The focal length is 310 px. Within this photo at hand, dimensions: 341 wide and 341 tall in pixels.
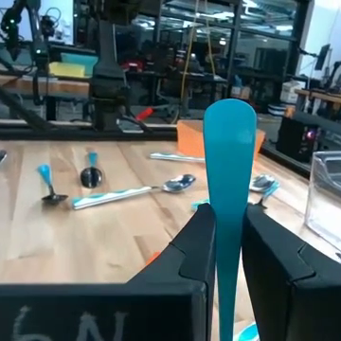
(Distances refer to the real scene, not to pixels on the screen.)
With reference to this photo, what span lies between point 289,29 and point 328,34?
97.1cm

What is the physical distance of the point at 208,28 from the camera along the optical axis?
15.551 feet

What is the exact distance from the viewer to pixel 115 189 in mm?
509

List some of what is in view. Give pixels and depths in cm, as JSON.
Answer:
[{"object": "teal spoon handle", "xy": [230, 141], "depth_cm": 9.3}]

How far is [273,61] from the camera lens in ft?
16.565

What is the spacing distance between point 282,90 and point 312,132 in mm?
2065

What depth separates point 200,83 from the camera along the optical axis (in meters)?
4.686

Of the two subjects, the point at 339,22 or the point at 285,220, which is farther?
the point at 339,22

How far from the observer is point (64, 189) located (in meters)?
0.493

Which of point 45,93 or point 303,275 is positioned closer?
point 303,275

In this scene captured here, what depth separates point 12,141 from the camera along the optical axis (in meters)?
0.686

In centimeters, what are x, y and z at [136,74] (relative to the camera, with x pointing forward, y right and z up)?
(416.3, -43.4, 127.9)

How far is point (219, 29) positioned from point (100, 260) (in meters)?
5.101

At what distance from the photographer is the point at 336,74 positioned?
357.8 cm

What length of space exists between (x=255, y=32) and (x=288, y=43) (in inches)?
22.98

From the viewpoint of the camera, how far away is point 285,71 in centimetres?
505.1

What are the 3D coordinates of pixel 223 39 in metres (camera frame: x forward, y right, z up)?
(4.859, 0.850, 2.106)

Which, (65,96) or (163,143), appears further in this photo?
(65,96)
